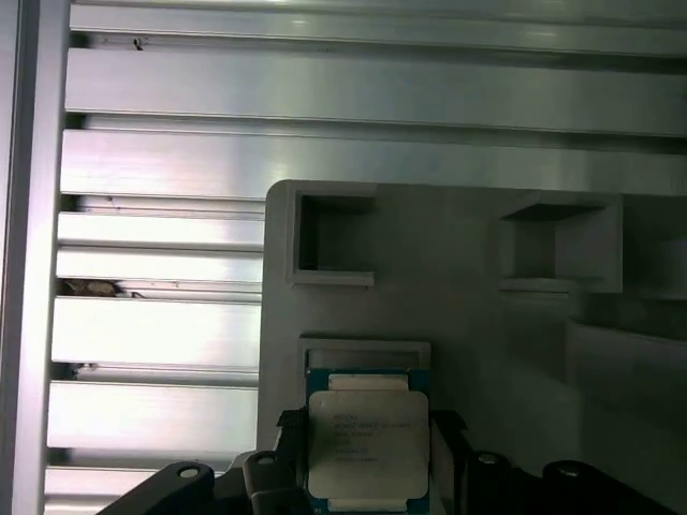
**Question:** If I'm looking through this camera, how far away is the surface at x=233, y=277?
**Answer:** About 201 mm

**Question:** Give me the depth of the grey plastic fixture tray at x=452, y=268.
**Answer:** About 195 mm

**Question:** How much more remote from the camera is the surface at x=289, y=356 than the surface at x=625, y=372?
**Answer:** About 33 mm

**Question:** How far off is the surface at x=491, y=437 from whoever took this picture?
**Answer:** About 194 mm

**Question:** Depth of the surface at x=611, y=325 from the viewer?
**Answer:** About 196 mm

